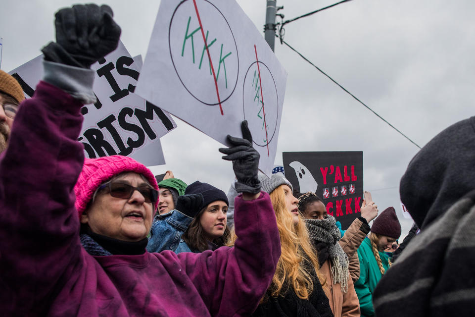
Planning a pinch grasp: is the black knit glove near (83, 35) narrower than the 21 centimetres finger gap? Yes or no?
Yes.
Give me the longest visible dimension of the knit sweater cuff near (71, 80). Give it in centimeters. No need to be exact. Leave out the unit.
10
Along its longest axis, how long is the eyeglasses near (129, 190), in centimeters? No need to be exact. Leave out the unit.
12
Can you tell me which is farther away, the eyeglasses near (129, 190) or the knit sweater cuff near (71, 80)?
eyeglasses
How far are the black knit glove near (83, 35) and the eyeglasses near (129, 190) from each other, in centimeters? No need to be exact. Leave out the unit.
34
